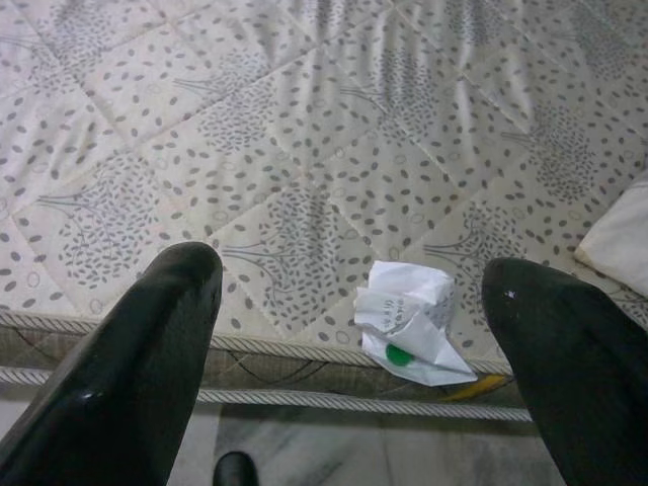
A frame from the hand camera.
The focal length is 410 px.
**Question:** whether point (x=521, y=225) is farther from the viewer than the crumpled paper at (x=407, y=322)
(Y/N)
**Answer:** Y

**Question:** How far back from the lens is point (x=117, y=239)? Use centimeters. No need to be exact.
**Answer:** Approximately 32 centimeters.

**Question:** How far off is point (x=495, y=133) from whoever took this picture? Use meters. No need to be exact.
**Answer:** It's about 0.39 meters away.

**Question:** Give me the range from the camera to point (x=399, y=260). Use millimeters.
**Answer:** The camera is 335 millimeters from point (x=399, y=260).

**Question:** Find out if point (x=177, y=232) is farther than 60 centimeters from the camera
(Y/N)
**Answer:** N

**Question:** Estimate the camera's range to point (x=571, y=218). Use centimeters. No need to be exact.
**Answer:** It's about 37 centimeters away.

